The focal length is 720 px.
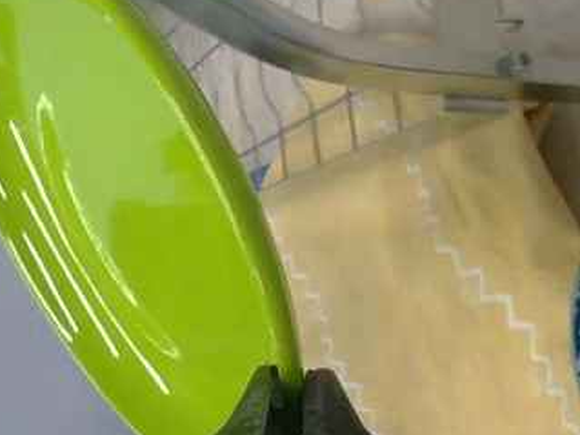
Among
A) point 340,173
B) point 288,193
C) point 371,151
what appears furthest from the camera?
point 288,193

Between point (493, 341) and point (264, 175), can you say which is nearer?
point (493, 341)

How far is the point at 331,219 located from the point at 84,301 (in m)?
0.227

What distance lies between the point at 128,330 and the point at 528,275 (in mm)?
168

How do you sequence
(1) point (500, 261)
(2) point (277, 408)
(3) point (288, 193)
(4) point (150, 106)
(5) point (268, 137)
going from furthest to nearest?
(5) point (268, 137) → (3) point (288, 193) → (1) point (500, 261) → (4) point (150, 106) → (2) point (277, 408)

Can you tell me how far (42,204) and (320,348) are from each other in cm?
26.4

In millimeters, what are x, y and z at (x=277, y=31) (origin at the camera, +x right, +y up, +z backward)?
(-3, 51, -201)

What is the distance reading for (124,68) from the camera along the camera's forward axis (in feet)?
0.533

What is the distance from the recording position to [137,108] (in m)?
0.169

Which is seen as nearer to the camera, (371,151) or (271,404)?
(271,404)

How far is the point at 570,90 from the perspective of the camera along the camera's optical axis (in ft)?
0.851

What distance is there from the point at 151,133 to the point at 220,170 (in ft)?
0.192

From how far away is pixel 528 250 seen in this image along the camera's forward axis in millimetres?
287

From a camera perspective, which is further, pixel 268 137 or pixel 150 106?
pixel 268 137

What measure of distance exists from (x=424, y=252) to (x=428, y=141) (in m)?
0.055

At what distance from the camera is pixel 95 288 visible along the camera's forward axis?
226 mm

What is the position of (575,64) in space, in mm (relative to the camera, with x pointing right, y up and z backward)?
(102, 54, -253)

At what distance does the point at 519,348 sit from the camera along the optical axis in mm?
316

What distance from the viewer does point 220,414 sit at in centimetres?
19.0

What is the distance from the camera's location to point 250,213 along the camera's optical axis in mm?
118

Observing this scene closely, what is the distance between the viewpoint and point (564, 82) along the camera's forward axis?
0.824ft

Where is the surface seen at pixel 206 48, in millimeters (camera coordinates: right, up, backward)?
(-73, 148, -642)

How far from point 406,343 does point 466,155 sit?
0.394 ft
